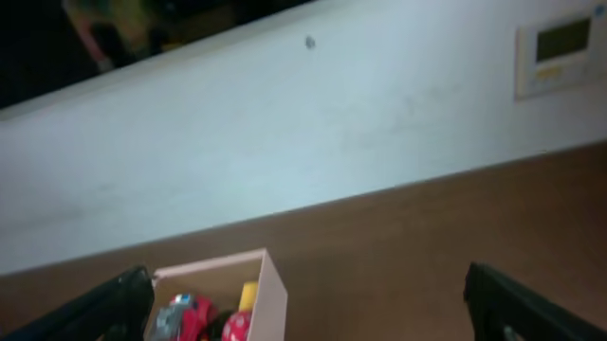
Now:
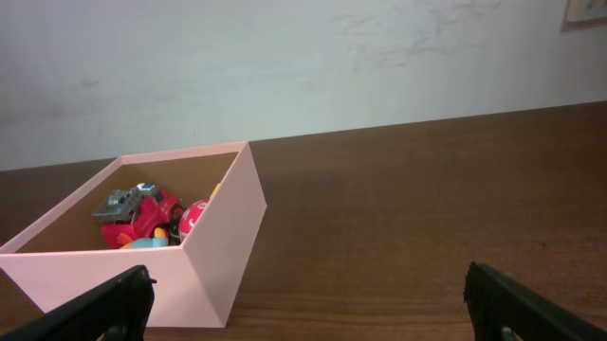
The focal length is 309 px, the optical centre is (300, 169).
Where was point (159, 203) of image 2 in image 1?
[197, 311]
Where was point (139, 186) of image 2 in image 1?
[178, 298]
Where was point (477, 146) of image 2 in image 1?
[459, 210]
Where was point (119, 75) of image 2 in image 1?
[131, 175]
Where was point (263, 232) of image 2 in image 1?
[290, 324]
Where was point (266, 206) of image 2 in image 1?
[287, 297]
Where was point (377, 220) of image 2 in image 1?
[385, 302]
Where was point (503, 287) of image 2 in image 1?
on the gripper
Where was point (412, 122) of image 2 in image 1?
[399, 185]
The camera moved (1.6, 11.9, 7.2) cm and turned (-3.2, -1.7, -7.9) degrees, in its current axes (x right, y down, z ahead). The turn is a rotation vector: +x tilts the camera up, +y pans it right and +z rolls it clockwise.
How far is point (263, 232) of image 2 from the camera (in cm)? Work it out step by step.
In image 1: (290, 324)
Lens distortion: small
Without the rotation = (290, 324) rotated by (3.2, 1.7, 7.9) degrees = (280, 301)
Disparity in y = 301 - 232 = 69 px
Pixels from centre = 301 - 169 = 132 px
Depth = (focal length * move down - pixels from centre * move ahead) / disparity = (309 * 11.9 - 132 * 7.2) / 69 = (3677.1 - 950.4) / 69 = 2726.7 / 69 = 39.5 cm
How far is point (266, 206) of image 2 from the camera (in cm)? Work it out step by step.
In image 1: (287, 297)
Lens distortion: small
Without the rotation = (287, 297) rotated by (3.2, 1.7, 7.9) degrees = (280, 275)
Disparity in y = 275 - 206 = 69 px
Pixels from centre = 275 - 169 = 106 px
Depth = (focal length * move down - pixels from centre * move ahead) / disparity = (309 * 11.9 - 106 * 7.2) / 69 = (3677.1 - 763.2) / 69 = 2913.9 / 69 = 42.2 cm
